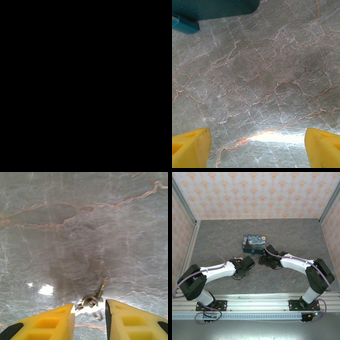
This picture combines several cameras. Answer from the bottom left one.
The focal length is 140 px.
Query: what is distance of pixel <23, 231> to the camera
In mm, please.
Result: approximately 109 mm
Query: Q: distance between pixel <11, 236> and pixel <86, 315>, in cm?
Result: approximately 9.2 cm
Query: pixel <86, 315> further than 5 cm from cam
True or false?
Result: true
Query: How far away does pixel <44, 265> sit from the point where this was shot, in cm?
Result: approximately 11.4 cm
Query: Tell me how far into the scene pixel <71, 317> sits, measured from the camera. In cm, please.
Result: approximately 8.2 cm
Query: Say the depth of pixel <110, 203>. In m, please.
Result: approximately 0.108 m
